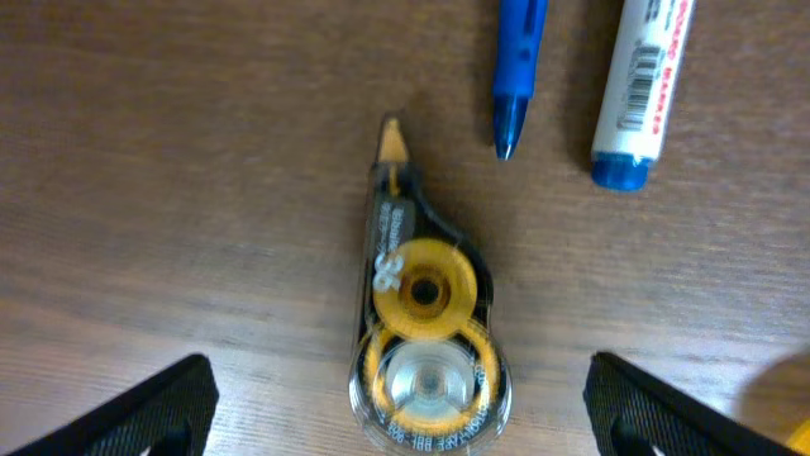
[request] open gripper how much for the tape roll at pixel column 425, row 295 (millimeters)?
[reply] roughly 29 mm
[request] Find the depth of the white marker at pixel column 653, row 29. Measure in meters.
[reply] roughly 0.099 m
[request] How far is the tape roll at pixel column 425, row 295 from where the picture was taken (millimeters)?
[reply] roughly 115 mm
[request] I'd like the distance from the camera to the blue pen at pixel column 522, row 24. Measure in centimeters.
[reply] roughly 10.7 cm
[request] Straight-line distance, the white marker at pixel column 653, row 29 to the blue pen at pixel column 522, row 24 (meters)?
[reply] roughly 0.031 m
